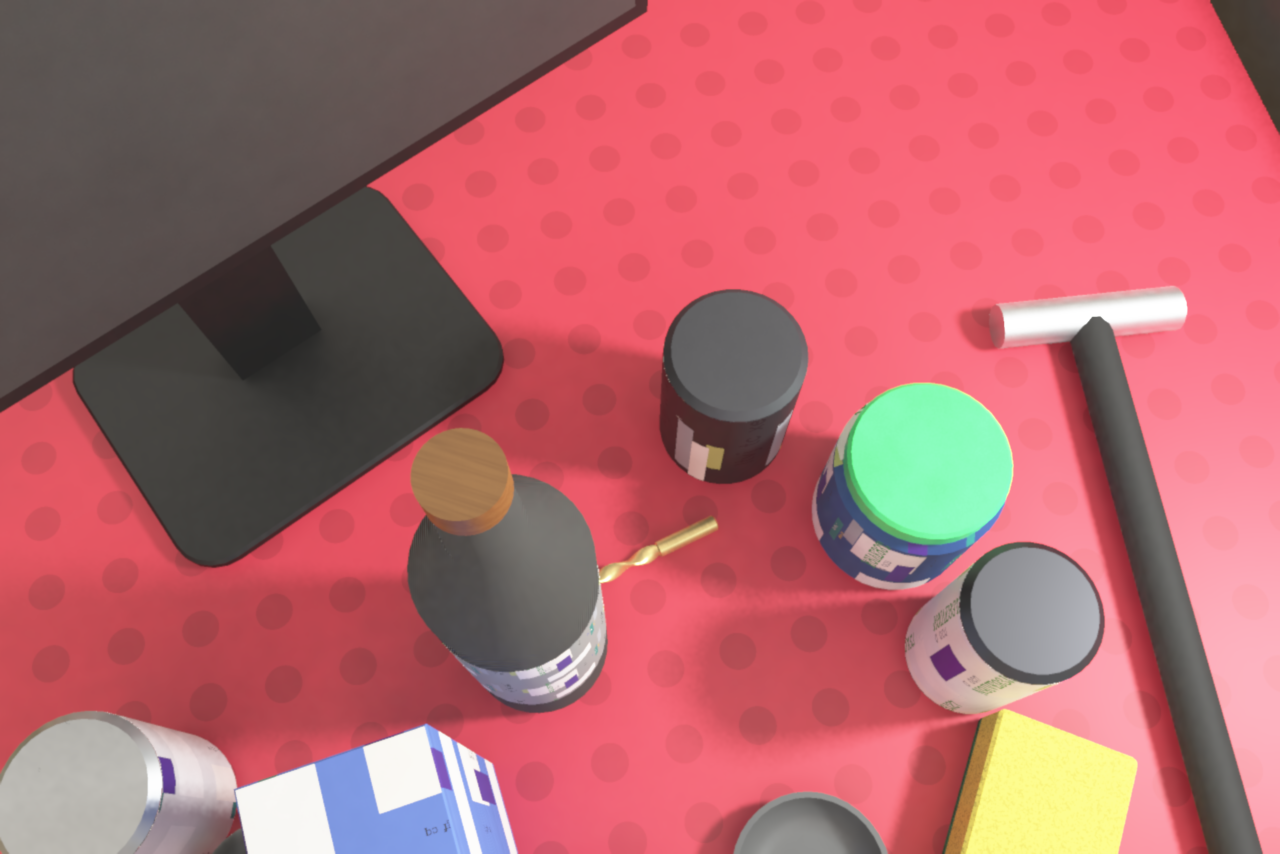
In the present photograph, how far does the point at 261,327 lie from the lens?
643 mm

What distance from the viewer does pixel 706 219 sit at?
0.724 meters

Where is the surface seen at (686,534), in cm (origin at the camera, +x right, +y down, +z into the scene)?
(2.6, 6.1, 64.2)

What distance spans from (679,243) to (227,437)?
0.298 metres

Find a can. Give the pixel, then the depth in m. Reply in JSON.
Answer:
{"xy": [1005, 629], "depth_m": 0.510}

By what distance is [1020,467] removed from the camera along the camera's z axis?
26.22 inches

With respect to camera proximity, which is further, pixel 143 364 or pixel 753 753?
pixel 143 364

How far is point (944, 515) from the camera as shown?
0.547 m

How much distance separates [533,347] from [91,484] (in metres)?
0.270

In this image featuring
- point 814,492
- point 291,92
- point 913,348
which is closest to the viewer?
point 291,92

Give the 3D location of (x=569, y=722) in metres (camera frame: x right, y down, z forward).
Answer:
(-0.038, 0.160, 0.614)

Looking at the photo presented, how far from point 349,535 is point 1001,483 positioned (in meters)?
0.359

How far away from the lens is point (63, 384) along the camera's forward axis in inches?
26.92

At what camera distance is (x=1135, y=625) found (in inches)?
24.93

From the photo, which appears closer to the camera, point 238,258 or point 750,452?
point 238,258

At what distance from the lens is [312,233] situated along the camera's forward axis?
0.709 meters

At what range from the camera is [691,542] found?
0.645 metres

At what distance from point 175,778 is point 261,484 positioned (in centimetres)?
18.5
